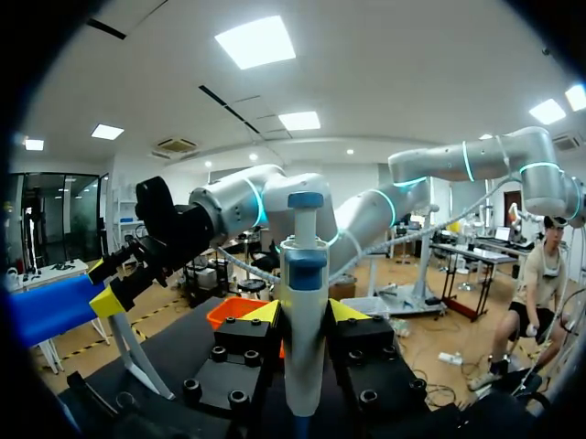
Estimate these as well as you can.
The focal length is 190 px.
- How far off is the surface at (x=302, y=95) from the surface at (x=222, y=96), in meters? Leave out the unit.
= 1.045
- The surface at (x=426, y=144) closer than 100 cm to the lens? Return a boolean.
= false
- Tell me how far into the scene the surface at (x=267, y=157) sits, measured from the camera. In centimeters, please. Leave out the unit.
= 476.8
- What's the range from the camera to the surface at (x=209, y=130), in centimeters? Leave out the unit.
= 288.1
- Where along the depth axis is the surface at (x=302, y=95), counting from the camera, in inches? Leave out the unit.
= 81.8
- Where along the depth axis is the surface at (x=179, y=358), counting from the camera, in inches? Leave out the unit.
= 13.1
